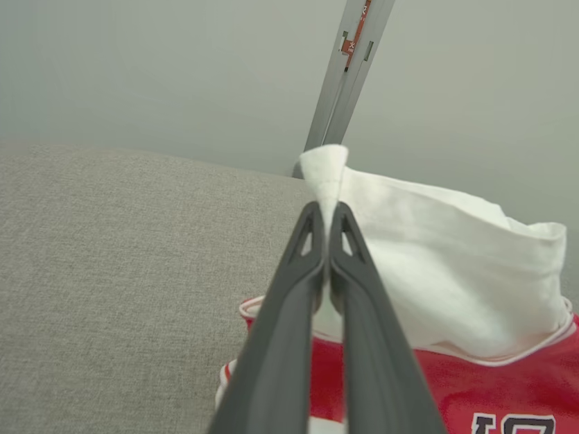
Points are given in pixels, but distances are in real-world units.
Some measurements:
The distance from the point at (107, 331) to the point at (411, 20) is 62 cm.
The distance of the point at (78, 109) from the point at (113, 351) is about 59 cm.
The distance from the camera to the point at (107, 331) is 21 cm.
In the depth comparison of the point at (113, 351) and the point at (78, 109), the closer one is the point at (113, 351).
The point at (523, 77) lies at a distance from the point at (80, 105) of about 85 cm.
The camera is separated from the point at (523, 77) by 61 cm.
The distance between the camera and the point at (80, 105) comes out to 63 cm.
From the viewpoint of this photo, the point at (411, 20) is 54 cm away.
